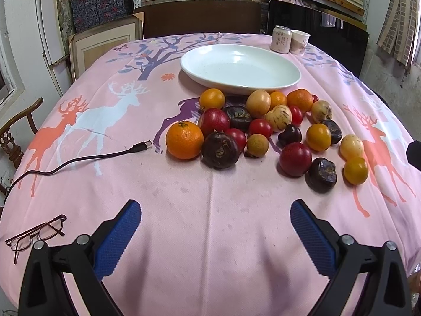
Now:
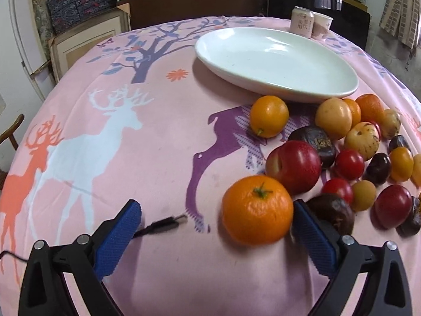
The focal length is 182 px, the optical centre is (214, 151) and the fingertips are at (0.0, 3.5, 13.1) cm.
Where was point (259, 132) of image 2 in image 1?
[202, 108]
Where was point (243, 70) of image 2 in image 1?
[208, 75]
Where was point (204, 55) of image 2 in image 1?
[184, 65]
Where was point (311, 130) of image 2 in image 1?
[236, 108]
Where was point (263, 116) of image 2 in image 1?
[206, 99]
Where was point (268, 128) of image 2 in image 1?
[208, 106]
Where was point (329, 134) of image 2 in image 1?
[251, 112]
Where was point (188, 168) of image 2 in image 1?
[159, 125]
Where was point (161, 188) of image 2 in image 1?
[143, 133]
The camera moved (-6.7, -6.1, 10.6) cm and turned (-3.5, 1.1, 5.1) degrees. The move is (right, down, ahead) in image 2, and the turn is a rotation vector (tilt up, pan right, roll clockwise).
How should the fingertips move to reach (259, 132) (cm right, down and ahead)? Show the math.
In image 1: (202, 108)
Lens distortion: small
With the camera's turn undone = (202, 108) rotated by (3.5, -1.1, -5.1) degrees = (194, 97)
Shift in x = 194 − 259 = -65 px
Pixels from centre = 194 − 214 = -20 px
Depth = (focal length × move right − pixels from centre × move ahead) ÷ shift = (182 × (-6.7) − (-20) × 10.6) ÷ (-65) = (-1219.4 − (-212)) ÷ (-65) = -1007.4 ÷ (-65) = 15.5 cm
Right of the camera = (x − centre x) × depth ÷ focal length = (259 − 214) × 15.5 ÷ 182 = 3.8 cm
Down from the camera = (y − centre y) × depth ÷ focal length = (132 − 151) × 15.5 ÷ 182 = -1.6 cm
Offset = (right, down, depth) − fingertips = (3.8, -1.6, 15.5) − (0.0, 3.5, 13.1) = (3.8, -5.1, 2.4) cm
Would closing now pinch that exact spot? no
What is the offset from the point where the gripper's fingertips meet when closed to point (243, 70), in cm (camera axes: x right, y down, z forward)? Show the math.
In image 1: (208, 75)
Lens distortion: small
With the camera's turn undone = (208, 75) rotated by (3.5, -1.1, -5.1) degrees = (197, 63)
Shift in x = 197 − 243 = -46 px
Pixels from centre = 197 − 214 = -17 px
Depth = (focal length × move right − pixels from centre × move ahead) ÷ shift = (182 × (-6.7) − (-17) × 10.6) ÷ (-46) = (-1219.4 − (-180.2)) ÷ (-46) = -1039.2 ÷ (-46) = 22.6 cm
Right of the camera ≈ 3.8 cm
Down from the camera ≈ -10.8 cm
Offset = (right, down, depth) − fingertips = (3.8, -10.8, 22.6) − (0.0, 3.5, 13.1) = (3.8, -14.3, 9.5) cm
Would closing now pinch that exact spot? no
